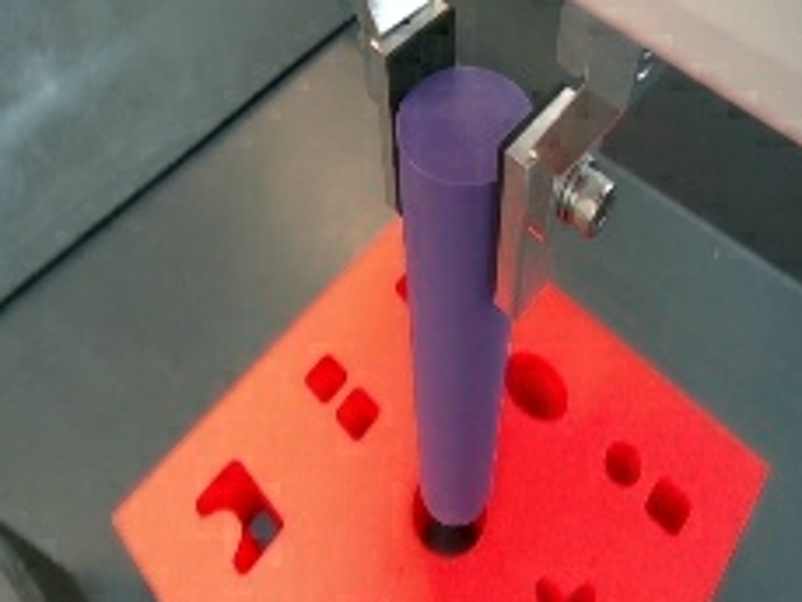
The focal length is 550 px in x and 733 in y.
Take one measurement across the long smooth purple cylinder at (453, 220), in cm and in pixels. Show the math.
Real span ≈ 13.0 cm
Edge pixels: (426, 500), (468, 68)
Span in the image = √((468 − 426)² + (500 − 68)²) = 434 px
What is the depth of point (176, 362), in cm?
36.0
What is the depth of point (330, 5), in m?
0.512
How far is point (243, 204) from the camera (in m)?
0.423
